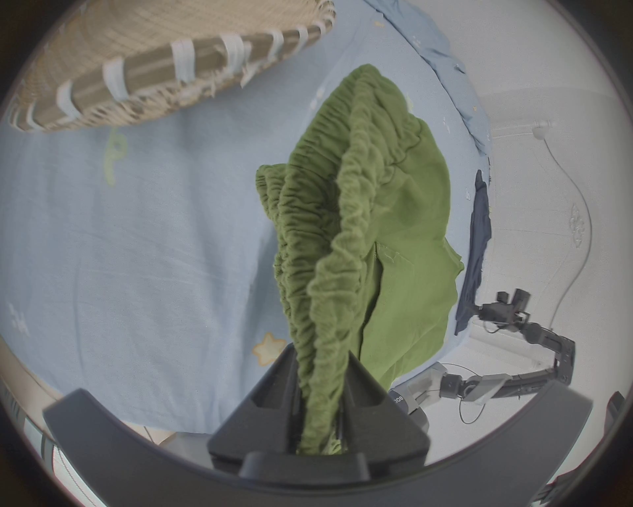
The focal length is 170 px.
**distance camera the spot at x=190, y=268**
4.3 in from the camera.

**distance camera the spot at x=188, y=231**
4.1 in from the camera.

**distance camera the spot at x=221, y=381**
4.9 in from the camera.

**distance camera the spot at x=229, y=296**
4.9 in from the camera.

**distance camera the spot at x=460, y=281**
17.5 in from the camera.

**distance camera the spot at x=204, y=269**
4.5 in from the camera.

